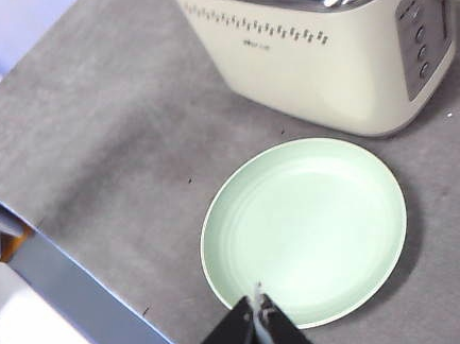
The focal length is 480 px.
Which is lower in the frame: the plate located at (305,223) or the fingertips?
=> The fingertips
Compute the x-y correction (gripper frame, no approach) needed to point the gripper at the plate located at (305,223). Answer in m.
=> 0.049 m to the right and 0.103 m down
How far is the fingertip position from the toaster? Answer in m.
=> 0.297 m
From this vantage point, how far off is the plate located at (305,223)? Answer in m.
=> 0.468 m
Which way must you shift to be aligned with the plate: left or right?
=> Right
